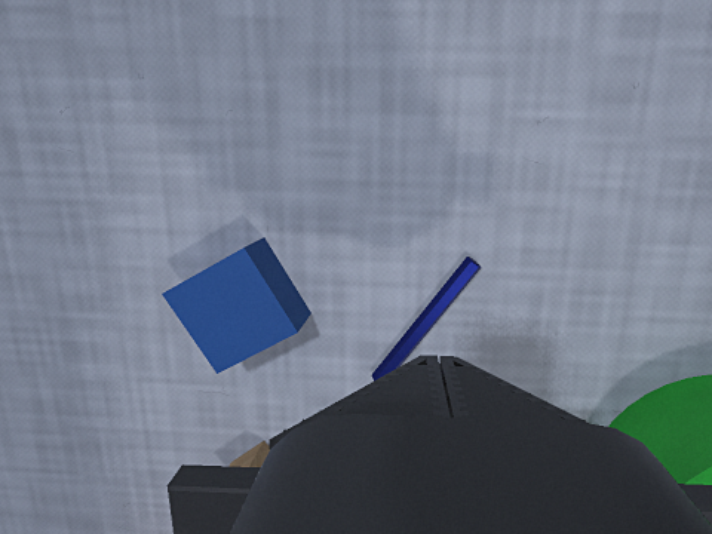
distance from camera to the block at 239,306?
182 mm.
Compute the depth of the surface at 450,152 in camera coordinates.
176 mm.
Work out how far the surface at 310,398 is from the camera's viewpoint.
214 mm.
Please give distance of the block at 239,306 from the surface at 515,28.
153 mm.
